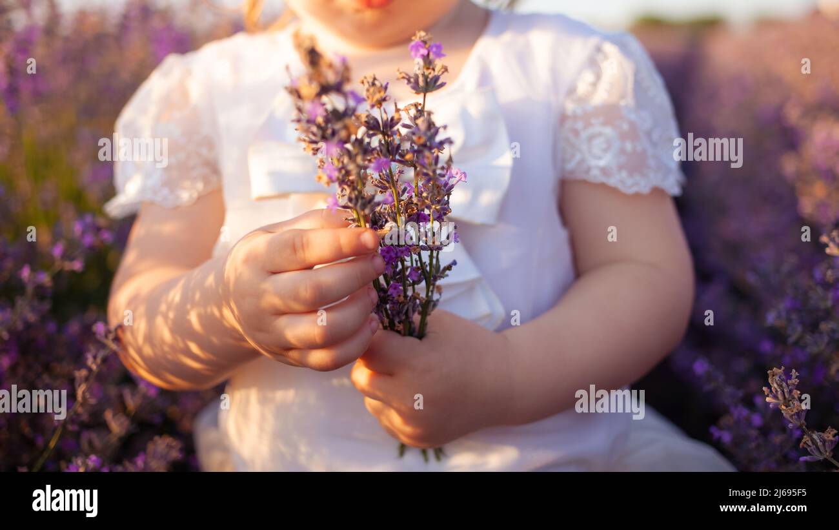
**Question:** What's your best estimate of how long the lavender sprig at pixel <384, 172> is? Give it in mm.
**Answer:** close to 169 mm

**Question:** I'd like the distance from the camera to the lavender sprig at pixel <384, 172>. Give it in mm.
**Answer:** 437 mm from the camera.

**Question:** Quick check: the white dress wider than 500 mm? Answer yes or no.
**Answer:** No

